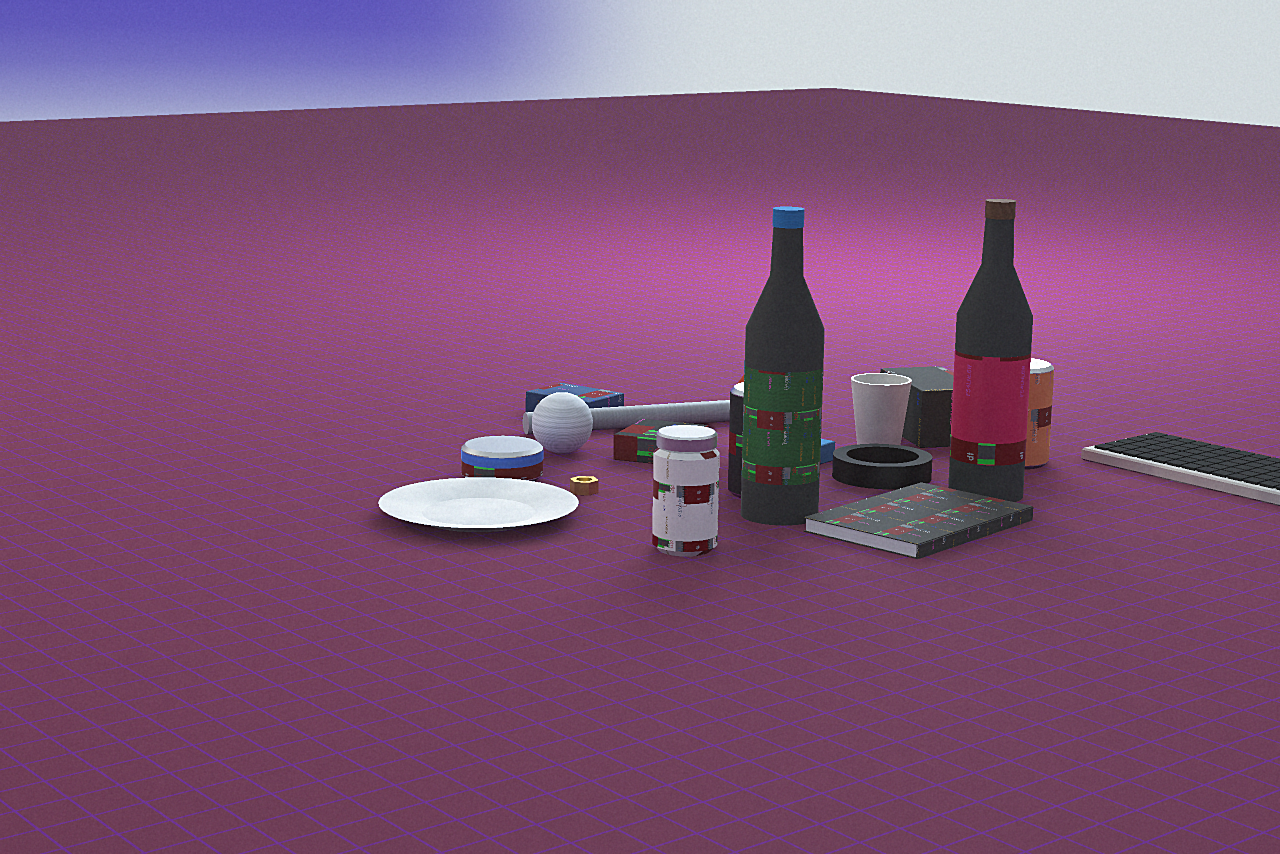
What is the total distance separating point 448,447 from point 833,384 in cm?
59.5

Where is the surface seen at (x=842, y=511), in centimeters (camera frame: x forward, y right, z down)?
(206.8, 19.5, 8.1)

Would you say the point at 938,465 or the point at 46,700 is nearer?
the point at 46,700

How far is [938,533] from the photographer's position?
2.00 m

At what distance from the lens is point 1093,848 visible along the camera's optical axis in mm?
1337

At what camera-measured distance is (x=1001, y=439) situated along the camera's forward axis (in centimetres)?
214.7

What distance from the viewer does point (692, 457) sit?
6.350ft

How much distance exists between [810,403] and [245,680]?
0.67m

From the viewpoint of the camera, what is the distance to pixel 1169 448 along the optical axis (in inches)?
92.24

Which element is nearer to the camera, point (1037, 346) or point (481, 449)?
point (481, 449)

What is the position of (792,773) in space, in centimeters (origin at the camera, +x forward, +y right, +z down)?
(145.0, 10.3, 23.4)

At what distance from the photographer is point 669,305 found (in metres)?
3.32

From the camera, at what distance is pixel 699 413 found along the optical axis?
2486mm

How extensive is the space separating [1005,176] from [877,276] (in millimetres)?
1740

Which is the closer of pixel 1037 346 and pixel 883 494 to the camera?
pixel 883 494

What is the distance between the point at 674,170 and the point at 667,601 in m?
3.55

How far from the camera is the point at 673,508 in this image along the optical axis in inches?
76.60
